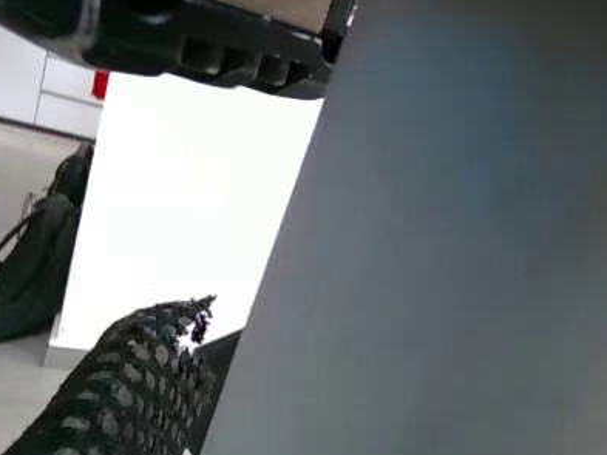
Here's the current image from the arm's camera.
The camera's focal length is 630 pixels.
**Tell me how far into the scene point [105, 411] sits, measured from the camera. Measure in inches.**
2.5 in

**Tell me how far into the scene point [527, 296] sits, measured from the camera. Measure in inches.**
2.3 in

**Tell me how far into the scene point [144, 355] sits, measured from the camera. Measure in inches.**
2.9 in

